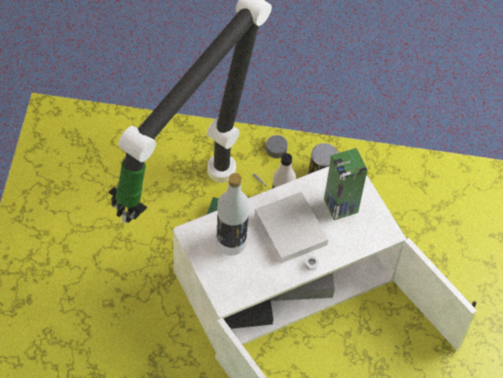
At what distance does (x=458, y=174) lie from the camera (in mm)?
3733

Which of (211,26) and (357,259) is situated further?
(211,26)

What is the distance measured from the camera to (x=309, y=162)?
3.73m

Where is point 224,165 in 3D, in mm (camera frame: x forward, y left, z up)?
(3640, 74, 63)

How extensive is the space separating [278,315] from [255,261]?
8.81 inches

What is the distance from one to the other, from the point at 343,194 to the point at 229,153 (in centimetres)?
44.7

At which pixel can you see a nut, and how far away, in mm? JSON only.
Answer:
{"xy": [309, 265], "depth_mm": 3291}

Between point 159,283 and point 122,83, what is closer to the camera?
point 159,283

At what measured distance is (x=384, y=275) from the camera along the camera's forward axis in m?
3.54

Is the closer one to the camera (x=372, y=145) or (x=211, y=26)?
(x=372, y=145)

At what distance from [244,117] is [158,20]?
1.786ft

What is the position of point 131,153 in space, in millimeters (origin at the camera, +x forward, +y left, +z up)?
(3092, 278, 83)

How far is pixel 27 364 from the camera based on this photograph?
132.94 inches

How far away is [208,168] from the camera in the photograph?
367.0cm

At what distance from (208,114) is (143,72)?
0.998 ft

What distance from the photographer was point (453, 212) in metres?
3.67

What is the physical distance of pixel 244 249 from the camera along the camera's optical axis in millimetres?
3324

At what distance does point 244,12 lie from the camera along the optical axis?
320.3 centimetres
